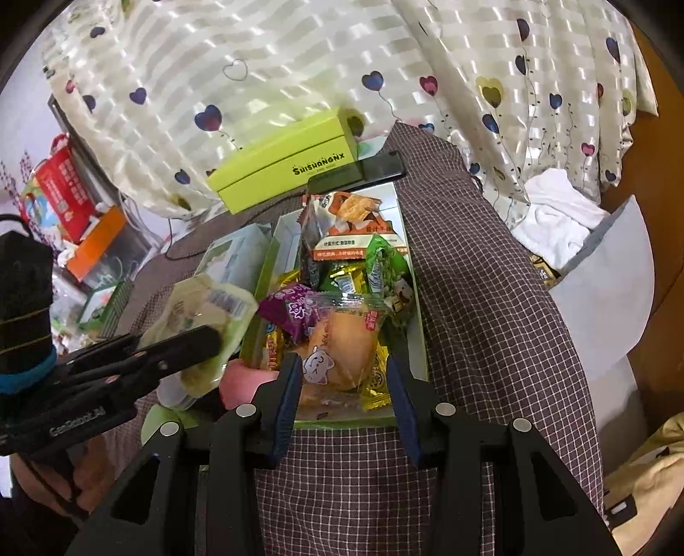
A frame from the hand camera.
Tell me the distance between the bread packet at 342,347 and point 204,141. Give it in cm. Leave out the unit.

59.6

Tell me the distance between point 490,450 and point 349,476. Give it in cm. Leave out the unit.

12.5

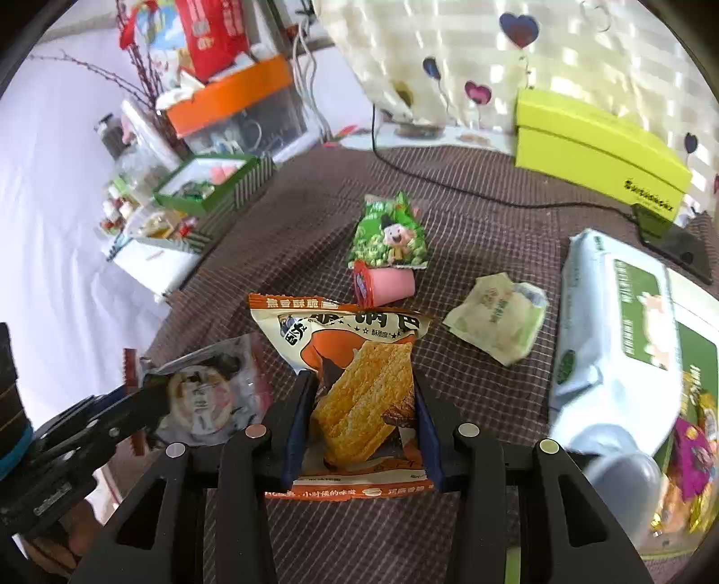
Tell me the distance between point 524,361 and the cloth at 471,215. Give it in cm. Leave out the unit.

15.8

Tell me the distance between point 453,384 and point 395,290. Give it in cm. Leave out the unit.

8.2

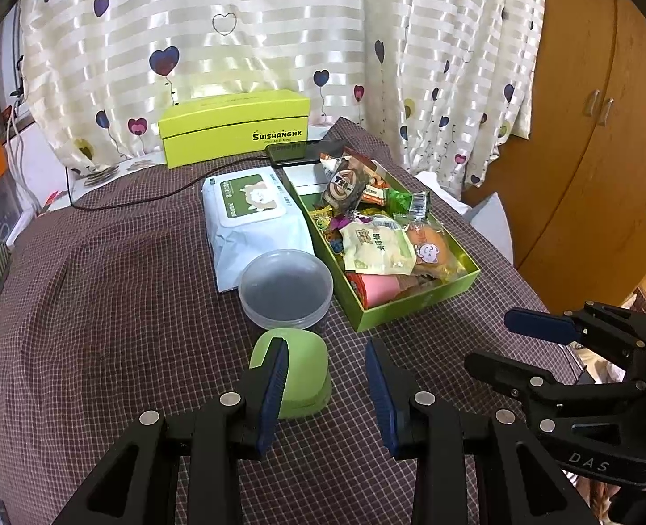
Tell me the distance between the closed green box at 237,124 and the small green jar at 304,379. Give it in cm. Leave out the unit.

44.2

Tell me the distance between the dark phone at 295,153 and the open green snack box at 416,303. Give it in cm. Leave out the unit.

34.6

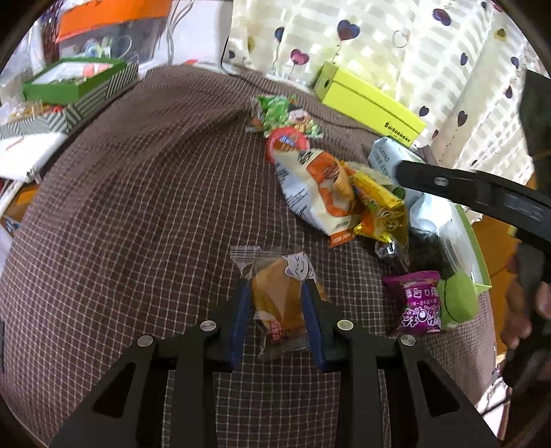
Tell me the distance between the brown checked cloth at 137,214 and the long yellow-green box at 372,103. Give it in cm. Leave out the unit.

49.0

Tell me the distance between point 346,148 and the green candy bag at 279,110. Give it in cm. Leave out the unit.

13.9

